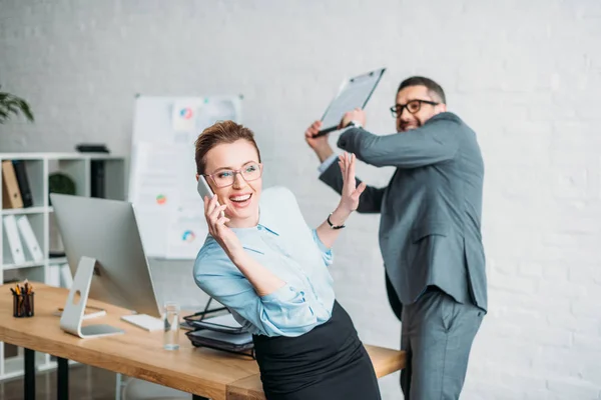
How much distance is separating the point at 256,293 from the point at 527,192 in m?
1.94

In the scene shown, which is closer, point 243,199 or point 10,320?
point 243,199

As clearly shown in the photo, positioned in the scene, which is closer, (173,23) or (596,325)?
(596,325)

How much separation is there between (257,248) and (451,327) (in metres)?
0.98

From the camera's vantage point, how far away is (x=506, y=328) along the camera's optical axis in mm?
3469

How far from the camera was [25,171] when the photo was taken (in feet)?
14.8

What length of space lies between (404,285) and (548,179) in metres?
1.02

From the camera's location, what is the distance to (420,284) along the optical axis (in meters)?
2.59

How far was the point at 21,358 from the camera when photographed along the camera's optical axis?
459 centimetres

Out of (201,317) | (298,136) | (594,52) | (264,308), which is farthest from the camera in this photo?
(298,136)

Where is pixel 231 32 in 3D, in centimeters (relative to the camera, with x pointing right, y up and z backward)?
(-39, 96, -437)

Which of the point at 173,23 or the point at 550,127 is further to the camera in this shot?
the point at 173,23

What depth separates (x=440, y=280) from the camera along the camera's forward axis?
100 inches

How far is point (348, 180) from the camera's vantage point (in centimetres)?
213

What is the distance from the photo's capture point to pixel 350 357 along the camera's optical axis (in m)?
1.95

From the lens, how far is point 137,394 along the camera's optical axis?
2.96 metres

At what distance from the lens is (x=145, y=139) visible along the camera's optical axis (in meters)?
4.34

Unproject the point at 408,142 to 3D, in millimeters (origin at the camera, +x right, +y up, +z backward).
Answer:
(372, 199, -2623)

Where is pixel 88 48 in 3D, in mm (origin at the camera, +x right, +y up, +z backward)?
(-1421, 1018, -5098)

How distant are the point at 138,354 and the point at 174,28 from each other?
2.79 metres

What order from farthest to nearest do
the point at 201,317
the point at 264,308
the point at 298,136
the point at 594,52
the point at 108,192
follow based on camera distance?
the point at 108,192 > the point at 298,136 > the point at 594,52 > the point at 201,317 > the point at 264,308

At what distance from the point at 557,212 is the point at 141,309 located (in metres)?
1.82

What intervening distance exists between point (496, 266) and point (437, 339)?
40.8 inches
